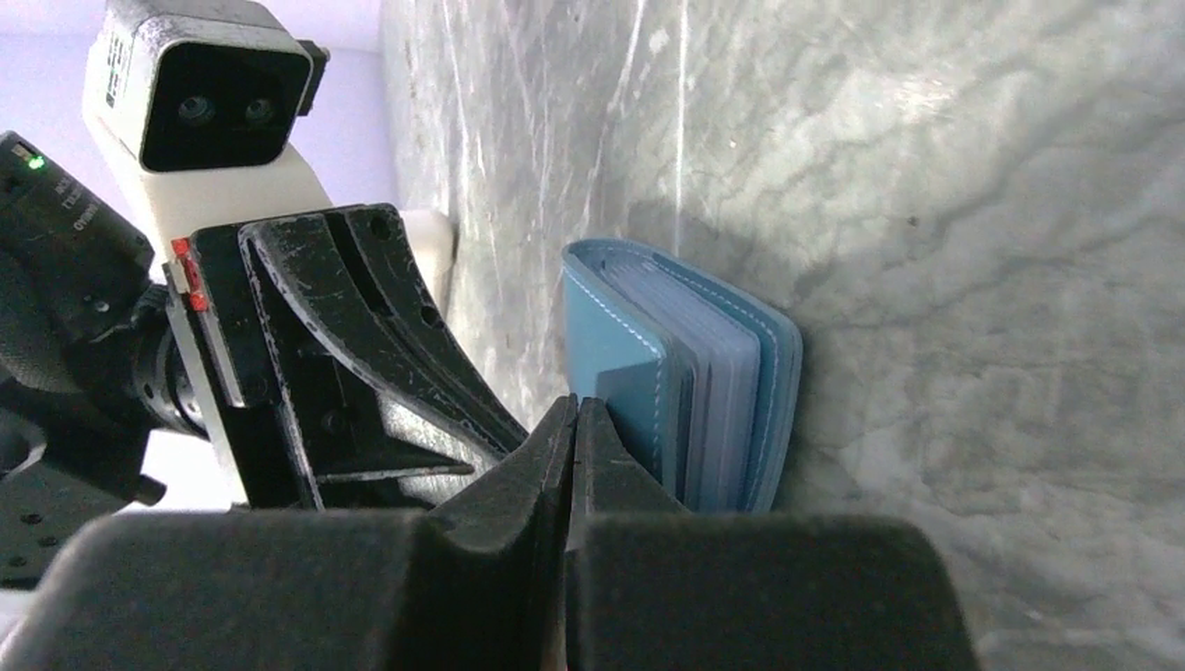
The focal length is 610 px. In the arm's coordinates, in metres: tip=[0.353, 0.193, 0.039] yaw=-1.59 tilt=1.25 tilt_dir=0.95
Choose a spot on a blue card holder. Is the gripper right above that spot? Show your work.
Blue card holder: at (628, 357)
Where the gripper would land: (681, 392)
Error right in the image: about 0.020 m, after correcting for the viewing angle (in raw pixels, the point is left of the landing spot)
Error up in the image: about 0.019 m
Image right, in the arm's axes = (cos(yaw), sin(yaw)) = (cos(-1.59), sin(-1.59)) = (-0.019, -1.000)
Image up, in the arm's axes = (-sin(yaw), cos(yaw)) = (1.000, -0.019)
Move = error right * image right + error up * image up = 0.020 * (-0.019, -1.000) + 0.019 * (1.000, -0.019) = (0.019, -0.020) m
New position = tip + move = (0.353, 0.193) + (0.019, -0.020) = (0.372, 0.173) m
Length of the move = sqrt(0.019^2 + (-0.020)^2) = 0.028 m
Lined up (within 0.02 m)? 0.028 >= 0.02, so no
